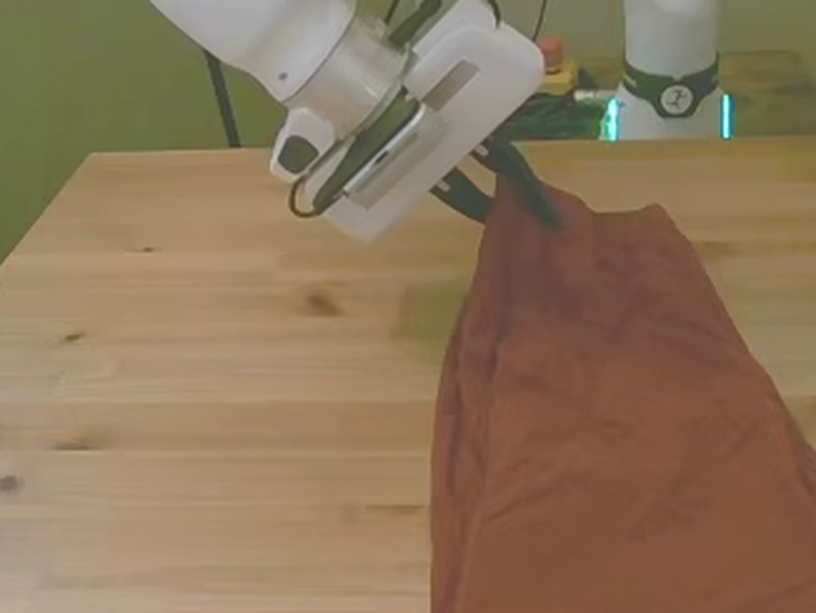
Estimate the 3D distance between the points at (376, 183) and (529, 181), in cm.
11.3
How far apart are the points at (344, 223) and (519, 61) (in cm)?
18.7
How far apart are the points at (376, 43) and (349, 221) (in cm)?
15.0
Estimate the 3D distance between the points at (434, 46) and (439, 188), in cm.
12.1
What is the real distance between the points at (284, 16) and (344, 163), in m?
0.13
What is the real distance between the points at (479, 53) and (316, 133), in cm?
12.3
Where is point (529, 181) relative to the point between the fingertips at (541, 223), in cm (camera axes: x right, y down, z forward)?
-1.0, -3.2, -3.2
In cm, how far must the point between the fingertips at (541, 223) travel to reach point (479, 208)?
5.5
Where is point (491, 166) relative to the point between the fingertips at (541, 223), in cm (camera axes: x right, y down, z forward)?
-3.7, -4.3, -4.7
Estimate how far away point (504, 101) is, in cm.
68.4
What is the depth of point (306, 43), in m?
0.63
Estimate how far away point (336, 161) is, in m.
0.70
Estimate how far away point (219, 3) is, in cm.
60.8
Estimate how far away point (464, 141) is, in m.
0.70
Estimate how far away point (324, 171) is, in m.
0.70
